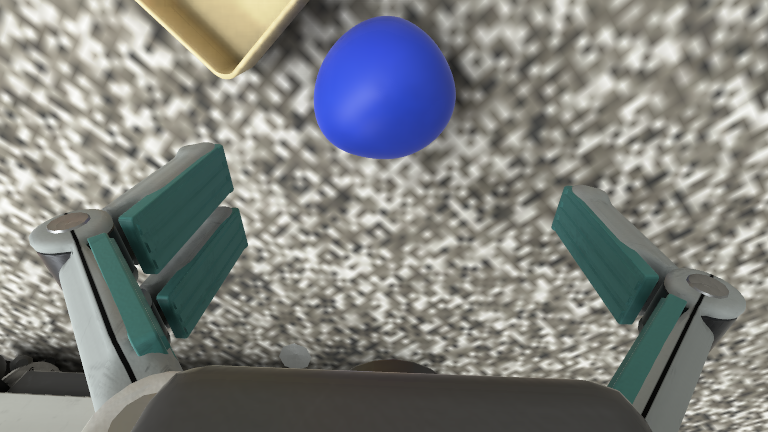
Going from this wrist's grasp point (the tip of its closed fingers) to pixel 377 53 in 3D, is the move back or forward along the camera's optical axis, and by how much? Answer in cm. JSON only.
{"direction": "forward", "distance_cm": 3.3}

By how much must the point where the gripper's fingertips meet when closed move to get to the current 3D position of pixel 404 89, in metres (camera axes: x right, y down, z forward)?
(0.006, -0.055, 0.034)

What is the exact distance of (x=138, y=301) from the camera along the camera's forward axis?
0.061 meters

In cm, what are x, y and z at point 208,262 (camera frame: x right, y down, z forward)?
(-5.8, 1.5, 11.5)

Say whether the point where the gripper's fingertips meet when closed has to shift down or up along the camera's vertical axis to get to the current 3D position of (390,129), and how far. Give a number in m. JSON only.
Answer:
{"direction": "up", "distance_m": 0.039}

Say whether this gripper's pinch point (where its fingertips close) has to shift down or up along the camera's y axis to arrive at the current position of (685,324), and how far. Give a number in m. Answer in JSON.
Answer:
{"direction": "down", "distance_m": 0.028}

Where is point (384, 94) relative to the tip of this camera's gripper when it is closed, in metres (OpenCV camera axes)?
(-0.004, -0.052, 0.033)

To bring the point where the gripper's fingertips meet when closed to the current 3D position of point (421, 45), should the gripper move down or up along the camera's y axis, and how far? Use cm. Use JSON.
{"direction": "up", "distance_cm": 7.7}

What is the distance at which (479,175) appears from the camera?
0.892ft

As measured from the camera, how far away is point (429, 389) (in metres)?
0.022

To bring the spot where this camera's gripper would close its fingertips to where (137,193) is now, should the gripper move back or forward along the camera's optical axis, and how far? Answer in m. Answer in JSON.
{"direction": "back", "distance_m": 0.042}

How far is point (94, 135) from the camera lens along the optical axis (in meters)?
0.268

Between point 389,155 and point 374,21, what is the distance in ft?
0.228

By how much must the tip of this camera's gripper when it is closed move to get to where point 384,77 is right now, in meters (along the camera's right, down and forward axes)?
(-0.004, -0.060, 0.031)

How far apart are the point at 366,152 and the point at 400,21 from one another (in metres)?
0.069

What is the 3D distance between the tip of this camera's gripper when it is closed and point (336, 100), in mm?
72

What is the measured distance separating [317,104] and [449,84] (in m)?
0.071

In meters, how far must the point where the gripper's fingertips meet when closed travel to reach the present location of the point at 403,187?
0.150

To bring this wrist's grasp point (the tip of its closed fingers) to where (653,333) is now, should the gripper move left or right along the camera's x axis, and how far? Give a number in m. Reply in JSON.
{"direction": "right", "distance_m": 0.051}

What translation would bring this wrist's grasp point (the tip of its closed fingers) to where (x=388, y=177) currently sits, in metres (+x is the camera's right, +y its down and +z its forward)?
(-0.001, -0.025, 0.144)
